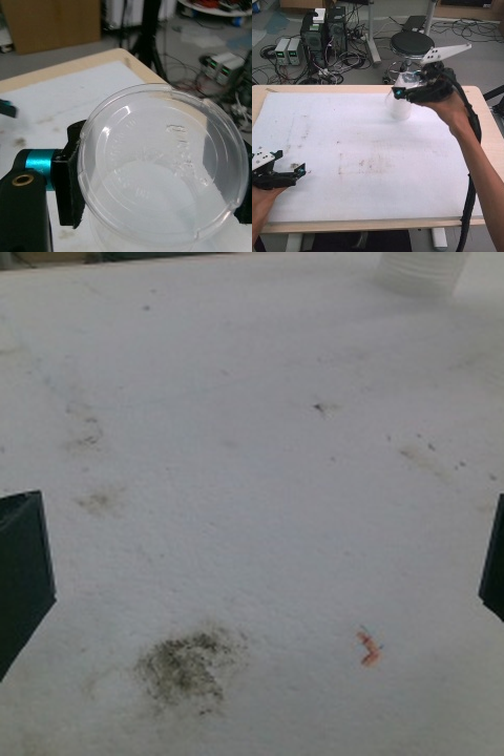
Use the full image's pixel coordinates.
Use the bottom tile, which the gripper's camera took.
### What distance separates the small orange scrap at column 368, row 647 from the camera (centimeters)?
14.1 cm

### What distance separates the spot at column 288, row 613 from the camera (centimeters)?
14.6 cm

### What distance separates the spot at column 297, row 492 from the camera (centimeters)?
19.1 cm

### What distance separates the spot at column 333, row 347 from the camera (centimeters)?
30.6 cm

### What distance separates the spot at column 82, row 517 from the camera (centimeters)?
16.4 cm

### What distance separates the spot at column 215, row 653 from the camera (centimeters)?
13.2 cm

